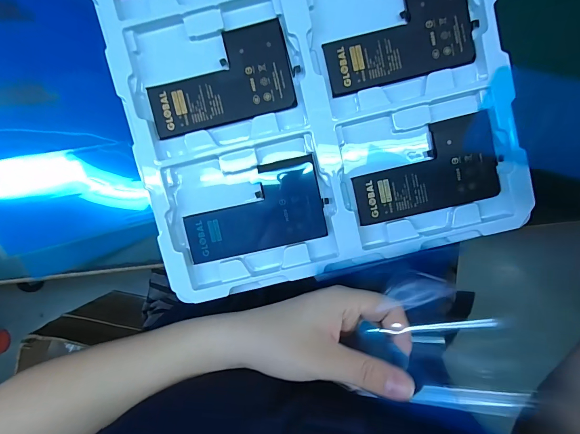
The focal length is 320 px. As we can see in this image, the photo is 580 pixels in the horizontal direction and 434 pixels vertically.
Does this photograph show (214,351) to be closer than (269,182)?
Yes

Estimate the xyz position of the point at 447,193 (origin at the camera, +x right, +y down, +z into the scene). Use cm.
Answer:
(12.2, -1.8, 25.0)

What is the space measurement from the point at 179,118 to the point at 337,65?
0.412ft

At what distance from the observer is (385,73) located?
24.3 cm

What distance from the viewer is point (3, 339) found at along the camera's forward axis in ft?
3.095

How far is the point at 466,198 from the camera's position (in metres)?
0.251

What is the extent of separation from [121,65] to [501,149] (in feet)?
0.950

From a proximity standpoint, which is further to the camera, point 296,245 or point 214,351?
point 296,245

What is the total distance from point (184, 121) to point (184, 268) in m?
0.112

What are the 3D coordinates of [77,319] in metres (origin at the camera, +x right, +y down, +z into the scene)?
(-0.514, 0.249, 0.784)

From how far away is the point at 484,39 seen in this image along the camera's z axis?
23.4 centimetres

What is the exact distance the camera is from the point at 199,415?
193mm

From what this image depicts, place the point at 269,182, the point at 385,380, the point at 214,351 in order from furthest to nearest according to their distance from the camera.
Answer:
the point at 269,182 → the point at 214,351 → the point at 385,380

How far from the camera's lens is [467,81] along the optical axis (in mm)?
242

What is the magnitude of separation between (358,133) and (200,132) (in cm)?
12.3

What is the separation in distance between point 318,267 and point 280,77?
0.147m

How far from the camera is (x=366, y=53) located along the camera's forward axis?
0.241 metres

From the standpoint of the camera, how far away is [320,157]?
0.808 ft

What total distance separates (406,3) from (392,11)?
11 mm

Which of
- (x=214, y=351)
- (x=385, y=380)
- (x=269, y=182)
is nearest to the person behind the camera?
(x=385, y=380)

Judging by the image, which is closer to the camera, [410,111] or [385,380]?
[385,380]

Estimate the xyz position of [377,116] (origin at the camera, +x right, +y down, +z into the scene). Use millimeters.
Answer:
(66, -76, 244)

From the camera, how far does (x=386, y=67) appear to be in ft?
0.793
